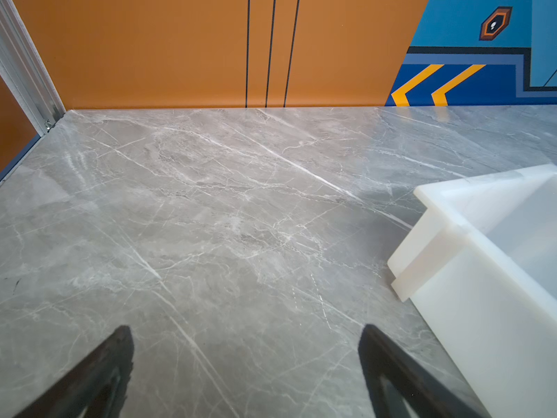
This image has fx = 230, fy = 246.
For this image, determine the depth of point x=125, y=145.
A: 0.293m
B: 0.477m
A

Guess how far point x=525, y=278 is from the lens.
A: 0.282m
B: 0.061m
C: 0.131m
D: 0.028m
C

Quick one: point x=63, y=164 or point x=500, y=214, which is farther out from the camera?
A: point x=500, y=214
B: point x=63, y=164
B

